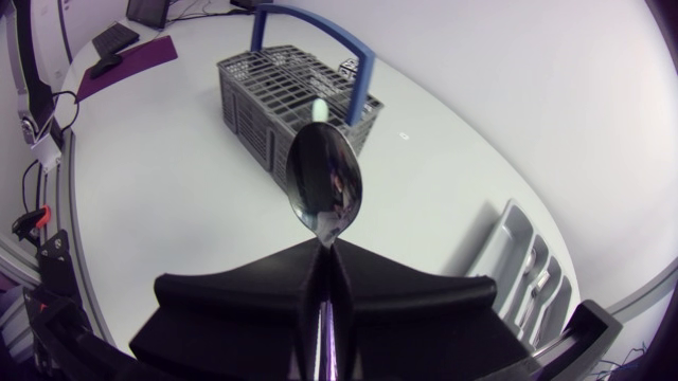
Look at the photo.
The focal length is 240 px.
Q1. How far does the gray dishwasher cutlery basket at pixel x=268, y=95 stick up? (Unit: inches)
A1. roughly 6.3 inches

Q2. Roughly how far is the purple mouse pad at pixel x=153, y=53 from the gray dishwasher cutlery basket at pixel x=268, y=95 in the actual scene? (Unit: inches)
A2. roughly 23.5 inches

